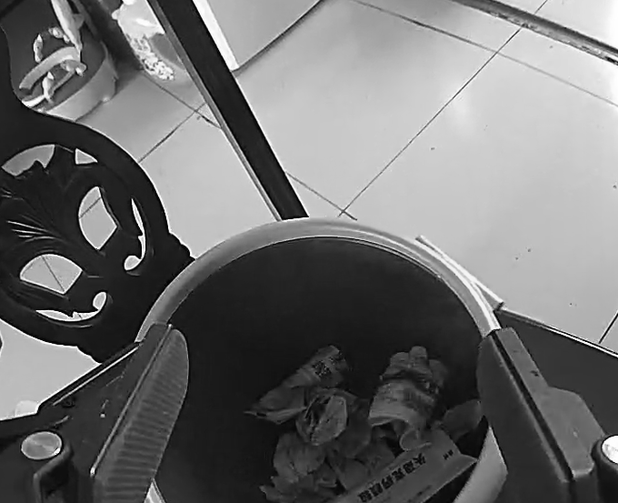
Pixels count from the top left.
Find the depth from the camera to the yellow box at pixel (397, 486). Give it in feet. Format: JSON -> {"estimate_ft": 1.4}
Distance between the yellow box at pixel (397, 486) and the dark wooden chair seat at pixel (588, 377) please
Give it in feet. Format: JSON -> {"estimate_ft": 0.7}
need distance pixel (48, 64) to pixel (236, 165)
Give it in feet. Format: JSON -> {"estimate_ft": 2.4}
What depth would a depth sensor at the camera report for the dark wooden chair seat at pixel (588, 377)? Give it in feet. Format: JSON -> {"estimate_ft": 1.6}
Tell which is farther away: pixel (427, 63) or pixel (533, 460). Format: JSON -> {"estimate": "pixel (427, 63)"}
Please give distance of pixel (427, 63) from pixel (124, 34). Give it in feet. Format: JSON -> {"estimate_ft": 2.9}
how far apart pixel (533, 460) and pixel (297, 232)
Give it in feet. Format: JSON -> {"estimate_ft": 1.0}
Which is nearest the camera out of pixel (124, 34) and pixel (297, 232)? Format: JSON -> {"estimate": "pixel (297, 232)"}
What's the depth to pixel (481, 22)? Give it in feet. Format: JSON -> {"estimate_ft": 4.5}
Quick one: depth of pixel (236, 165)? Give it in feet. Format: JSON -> {"estimate_ft": 4.4}
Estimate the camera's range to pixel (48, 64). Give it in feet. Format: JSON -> {"estimate_ft": 5.0}
